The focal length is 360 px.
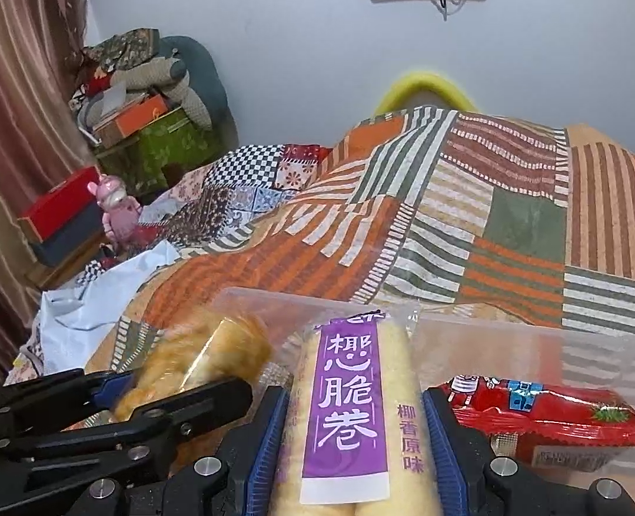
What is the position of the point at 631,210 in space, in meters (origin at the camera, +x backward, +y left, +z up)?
(-0.361, -0.425, 0.086)

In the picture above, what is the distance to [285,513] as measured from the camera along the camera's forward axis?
0.238 ft

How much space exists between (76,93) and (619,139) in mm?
2518

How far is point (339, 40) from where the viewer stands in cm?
125.4

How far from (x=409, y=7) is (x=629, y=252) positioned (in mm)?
1176

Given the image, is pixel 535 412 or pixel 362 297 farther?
pixel 362 297

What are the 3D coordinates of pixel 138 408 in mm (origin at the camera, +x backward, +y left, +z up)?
(-113, 67, -52)

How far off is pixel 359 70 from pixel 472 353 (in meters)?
1.397

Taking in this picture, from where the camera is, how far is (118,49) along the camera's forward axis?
4.657ft

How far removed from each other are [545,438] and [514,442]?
1.1 centimetres

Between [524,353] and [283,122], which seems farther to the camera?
[283,122]

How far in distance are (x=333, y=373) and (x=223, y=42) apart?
1.711 m

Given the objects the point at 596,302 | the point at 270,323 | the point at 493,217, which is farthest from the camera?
the point at 493,217

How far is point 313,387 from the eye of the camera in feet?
0.337

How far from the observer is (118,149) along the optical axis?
4.418 feet

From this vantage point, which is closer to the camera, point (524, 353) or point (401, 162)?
point (524, 353)

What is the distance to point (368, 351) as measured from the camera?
108 mm

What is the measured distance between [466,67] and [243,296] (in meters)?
1.316

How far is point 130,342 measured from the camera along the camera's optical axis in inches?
12.99

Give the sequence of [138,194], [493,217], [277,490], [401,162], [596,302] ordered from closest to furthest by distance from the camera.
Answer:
1. [277,490]
2. [596,302]
3. [493,217]
4. [401,162]
5. [138,194]

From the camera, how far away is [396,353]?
10.7cm

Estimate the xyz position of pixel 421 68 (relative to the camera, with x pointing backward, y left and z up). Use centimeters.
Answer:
(-121.5, -36.9, 73.5)

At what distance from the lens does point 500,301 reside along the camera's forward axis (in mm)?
347
